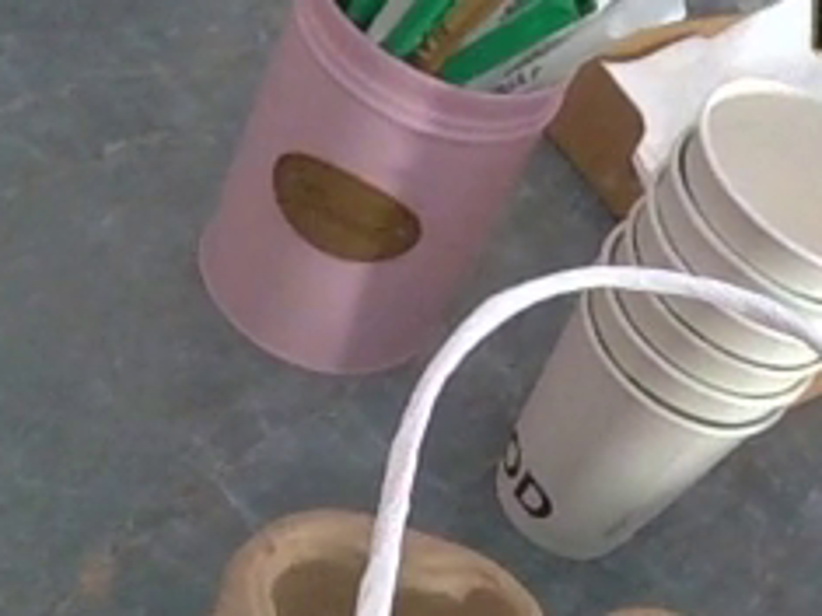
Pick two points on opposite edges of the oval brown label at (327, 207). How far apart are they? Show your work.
True span ≈ 5.5 cm
Opposite edges: (274, 181), (409, 249)
Span in pixels = √((409 − 274)² + (249 − 181)²) = 151 px
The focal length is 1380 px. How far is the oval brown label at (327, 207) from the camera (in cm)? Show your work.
Depth = focal length × true span ÷ span in pixels = 1380 × 5.5 ÷ 151 = 50.3 cm
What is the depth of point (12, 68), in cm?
59.7
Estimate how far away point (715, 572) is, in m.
0.59
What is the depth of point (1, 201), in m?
0.55
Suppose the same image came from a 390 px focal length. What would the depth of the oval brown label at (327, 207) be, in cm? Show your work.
Depth = focal length × true span ÷ span in pixels = 390 × 5.5 ÷ 151 = 14.2 cm
